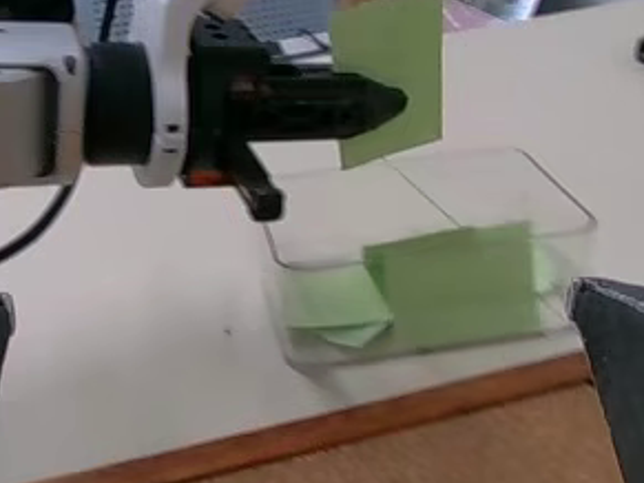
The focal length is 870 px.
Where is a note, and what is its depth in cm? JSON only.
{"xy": [459, 289], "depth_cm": 38.6}
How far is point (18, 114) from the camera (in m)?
0.31
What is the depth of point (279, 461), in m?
0.34
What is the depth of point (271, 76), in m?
0.35
